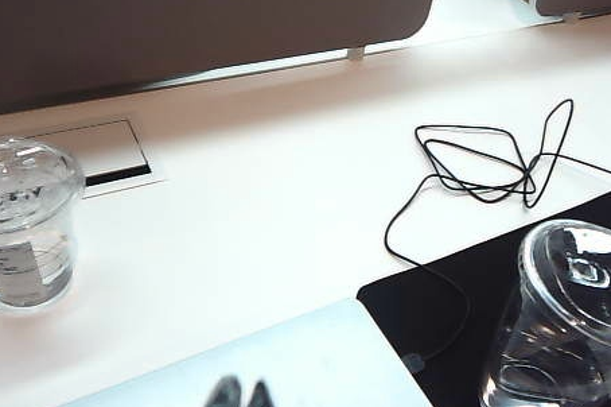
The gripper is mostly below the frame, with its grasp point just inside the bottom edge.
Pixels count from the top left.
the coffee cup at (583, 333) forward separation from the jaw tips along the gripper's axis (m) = 0.18
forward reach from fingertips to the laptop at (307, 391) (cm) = 23
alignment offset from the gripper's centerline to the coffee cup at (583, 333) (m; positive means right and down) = 0.16, 0.16
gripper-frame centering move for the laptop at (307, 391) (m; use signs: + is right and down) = 0.01, 0.26
